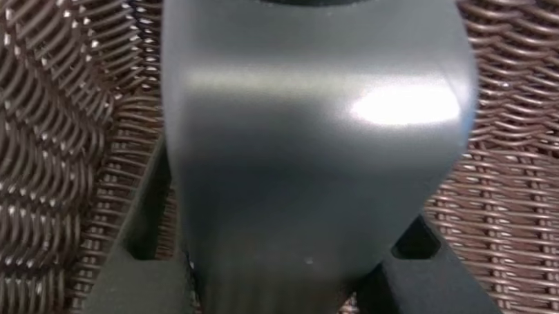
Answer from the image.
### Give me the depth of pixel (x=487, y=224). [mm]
It's roughly 217 mm from the lens.

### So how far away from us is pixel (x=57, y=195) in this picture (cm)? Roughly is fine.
It's about 16 cm away.

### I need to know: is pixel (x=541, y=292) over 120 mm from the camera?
Yes

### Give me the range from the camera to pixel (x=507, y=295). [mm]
207 mm from the camera.

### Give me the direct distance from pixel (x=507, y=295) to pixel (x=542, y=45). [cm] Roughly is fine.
I'd say 11 cm.

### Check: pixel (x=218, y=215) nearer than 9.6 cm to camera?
Yes

